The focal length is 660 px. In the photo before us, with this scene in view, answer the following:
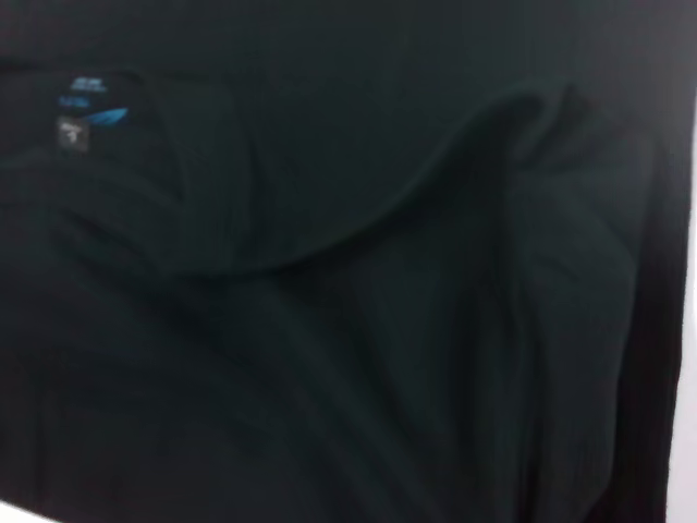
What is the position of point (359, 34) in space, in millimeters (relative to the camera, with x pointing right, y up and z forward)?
(2, 104, 301)

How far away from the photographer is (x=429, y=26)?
0.958ft

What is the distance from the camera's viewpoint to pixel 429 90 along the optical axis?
0.281 m

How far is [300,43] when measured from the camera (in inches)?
12.15

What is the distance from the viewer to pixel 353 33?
302 millimetres

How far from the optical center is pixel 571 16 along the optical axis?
0.902ft

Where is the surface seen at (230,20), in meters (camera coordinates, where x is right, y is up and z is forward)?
(-0.061, 0.118, 0.324)

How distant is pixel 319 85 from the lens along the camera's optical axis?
29.8cm

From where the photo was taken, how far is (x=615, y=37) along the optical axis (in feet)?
0.876

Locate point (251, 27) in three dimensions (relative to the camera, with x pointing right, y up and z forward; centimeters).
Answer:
(-5.0, 11.3, 31.9)

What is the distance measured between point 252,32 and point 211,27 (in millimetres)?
23

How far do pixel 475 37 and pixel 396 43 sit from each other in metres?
0.034

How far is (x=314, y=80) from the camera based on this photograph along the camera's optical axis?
300mm

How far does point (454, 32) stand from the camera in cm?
28.8
